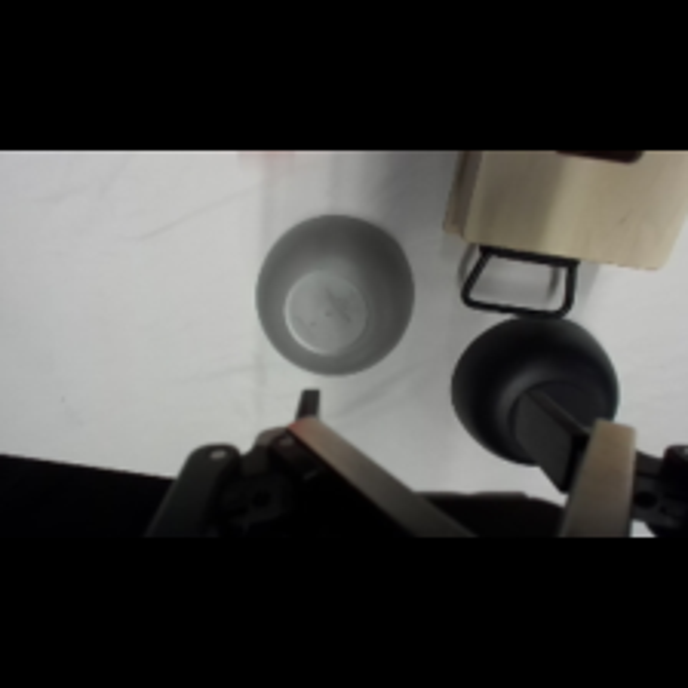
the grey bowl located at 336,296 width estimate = 6 inches
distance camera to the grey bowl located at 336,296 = 14 inches
